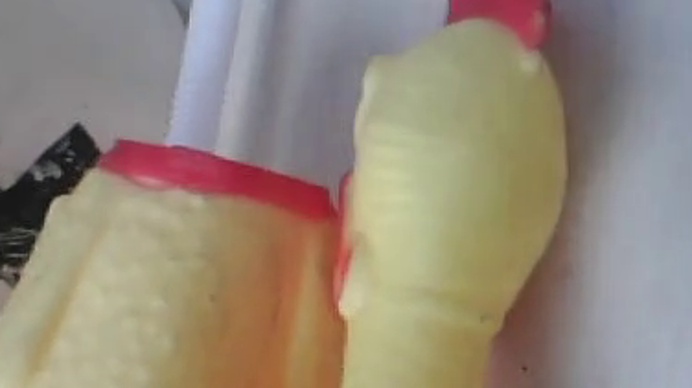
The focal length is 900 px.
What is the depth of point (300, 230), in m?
0.181
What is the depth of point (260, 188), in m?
0.174
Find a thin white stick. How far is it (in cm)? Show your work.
Location: (214, 13)
Edges: (184, 41), (233, 50)
Apparent span = sqrt((233 - 184)^2 + (50 - 41)^2) = 50 px
Physical span ≈ 1.2 cm
Distance from the camera = focal length * physical span / apparent span = 900 * 1.2 / 50 = 21.6 cm
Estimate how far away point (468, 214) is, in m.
0.150
